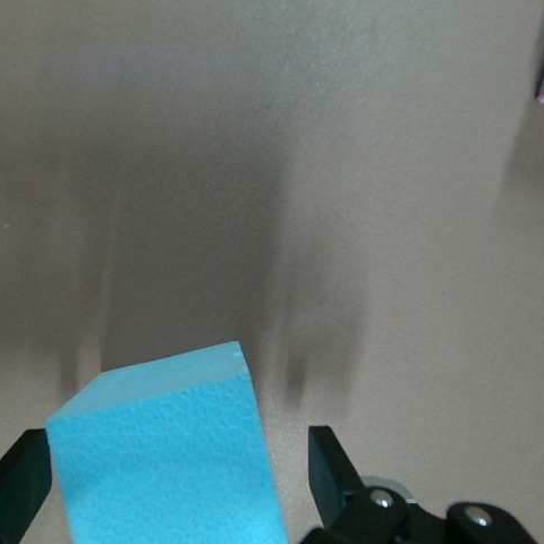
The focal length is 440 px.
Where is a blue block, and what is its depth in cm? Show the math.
Pixel: (159, 448)
Edges: (61, 487), (264, 441)
Apparent span = √((264 − 61)² + (487 − 441)²) = 208 px
True span ≈ 5.5 cm
Depth = focal length × true span ÷ apparent span = 440 × 5.5 ÷ 208 = 11.6 cm
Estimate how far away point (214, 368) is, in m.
0.13
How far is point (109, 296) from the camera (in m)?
0.18
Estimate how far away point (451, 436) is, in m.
0.18
